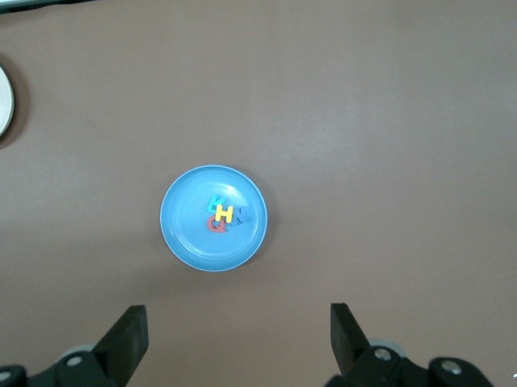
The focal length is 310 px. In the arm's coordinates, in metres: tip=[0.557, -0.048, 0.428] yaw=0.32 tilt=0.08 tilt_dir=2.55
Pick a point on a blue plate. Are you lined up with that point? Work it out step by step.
Blue plate: pixel (214, 211)
Where the gripper would land: (263, 215)
Offset right in the image ≈ -0.092 m
Offset up in the image ≈ 0.007 m
Image right, in the arm's axes = (cos(yaw), sin(yaw)) = (cos(0.32), sin(0.32)) = (0.949, 0.315)
Image up, in the arm's axes = (-sin(yaw), cos(yaw)) = (-0.315, 0.949)
Move = offset right × image right + offset up × image up = -0.092 × (0.949, 0.315) + 0.007 × (-0.315, 0.949) = (-0.090, -0.022) m
New position = tip + move = (0.557, -0.048) + (-0.090, -0.022) = (0.467, -0.070) m
Length of the move = √((-0.090)² + (-0.022)²) = 0.093 m
Lined up (within 0.02 m)? 0.093 ≥ 0.02, so no
